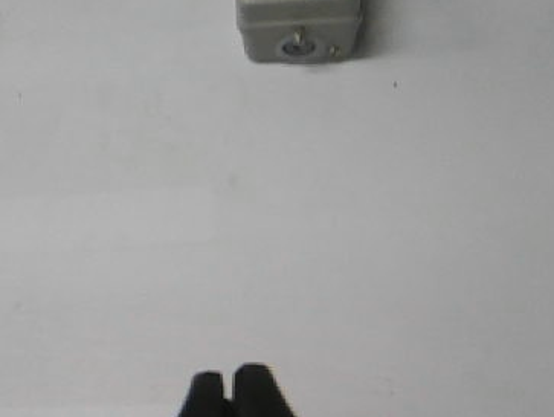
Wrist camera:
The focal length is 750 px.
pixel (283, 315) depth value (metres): 0.334
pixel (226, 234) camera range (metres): 0.351
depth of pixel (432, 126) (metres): 0.371
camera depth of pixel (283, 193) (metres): 0.359
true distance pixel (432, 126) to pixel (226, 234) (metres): 0.113
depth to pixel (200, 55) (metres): 0.395
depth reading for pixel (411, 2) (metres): 0.403
